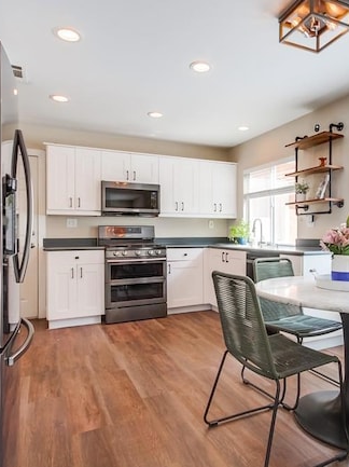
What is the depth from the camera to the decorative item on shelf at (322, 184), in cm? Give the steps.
Opposite edges: (327, 173), (318, 199)
Real size across the line of sight ~ 29.0 cm
Apparent size = sqrt((327 - 318)**2 + (199 - 173)**2) = 28 px
Focal length ~ 350 px
Depth = focal length * real size / apparent size = 350 * 29.0 / 28 = 362.5 cm
